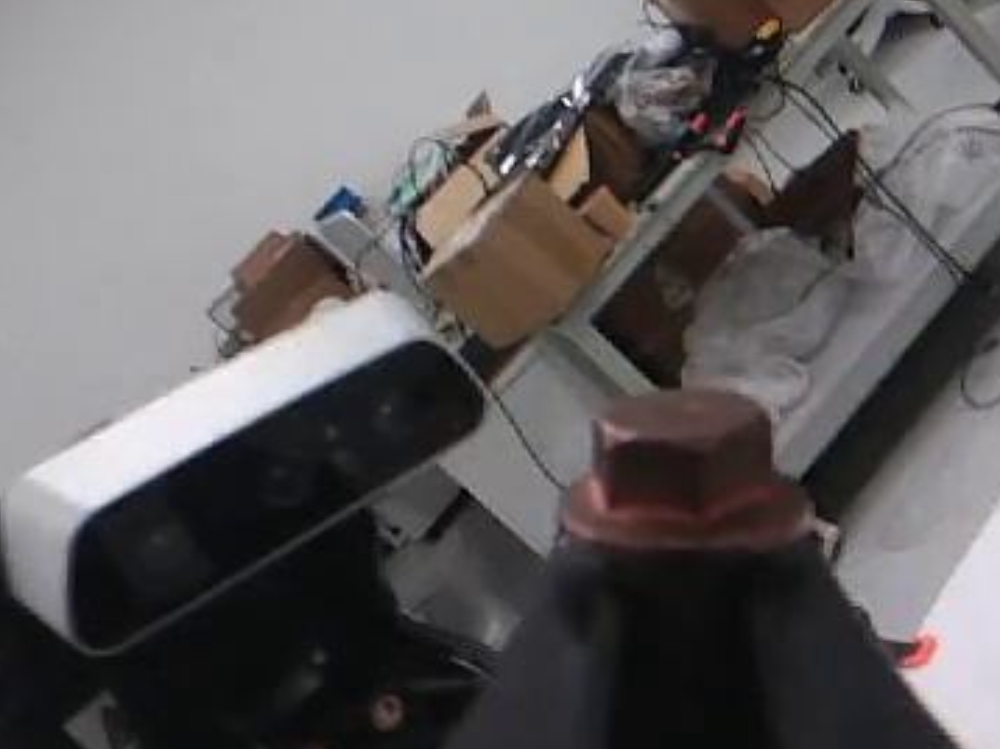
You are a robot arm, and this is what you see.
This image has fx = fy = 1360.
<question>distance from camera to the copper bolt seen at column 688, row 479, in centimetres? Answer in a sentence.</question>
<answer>Along the camera's viewing axis, the copper bolt seen at column 688, row 479 is 10.2 cm out.</answer>
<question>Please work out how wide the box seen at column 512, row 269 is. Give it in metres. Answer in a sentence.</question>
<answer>For the box seen at column 512, row 269, the width is 0.261 m.</answer>
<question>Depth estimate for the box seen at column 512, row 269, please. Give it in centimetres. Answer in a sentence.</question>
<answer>The camera is separated from the box seen at column 512, row 269 by 223.1 cm.</answer>
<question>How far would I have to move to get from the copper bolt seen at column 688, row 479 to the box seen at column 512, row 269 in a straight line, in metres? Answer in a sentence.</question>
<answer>A string stretched from the copper bolt seen at column 688, row 479 to the box seen at column 512, row 269 would measure 2.145 m.</answer>
